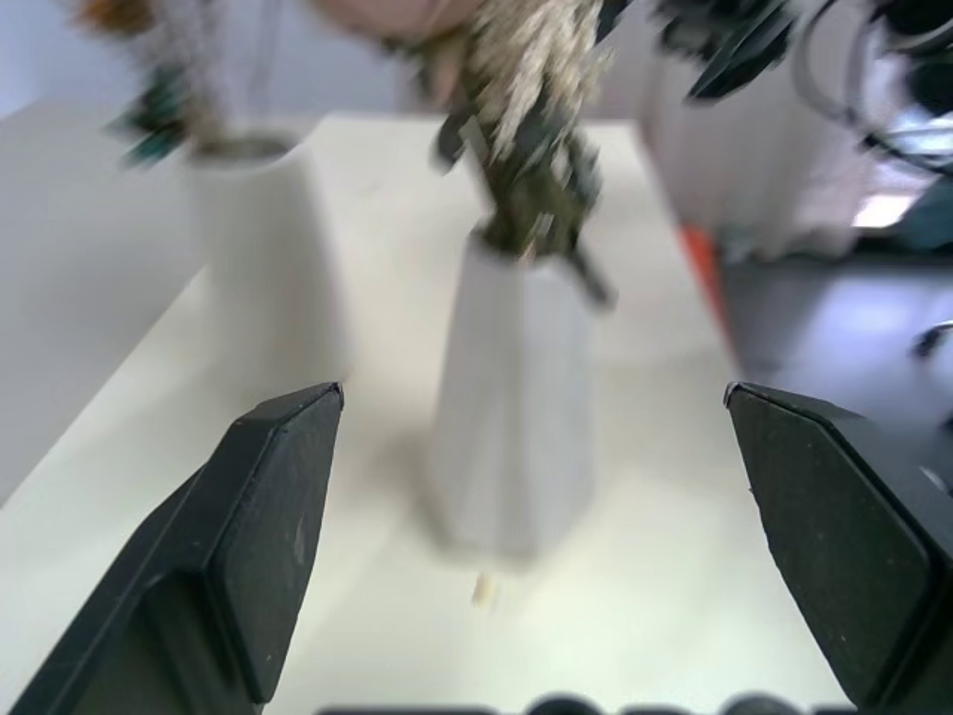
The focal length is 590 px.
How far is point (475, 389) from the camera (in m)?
0.217
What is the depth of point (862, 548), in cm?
6.8
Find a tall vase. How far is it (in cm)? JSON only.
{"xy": [511, 472], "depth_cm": 23.4}
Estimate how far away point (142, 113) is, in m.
0.249
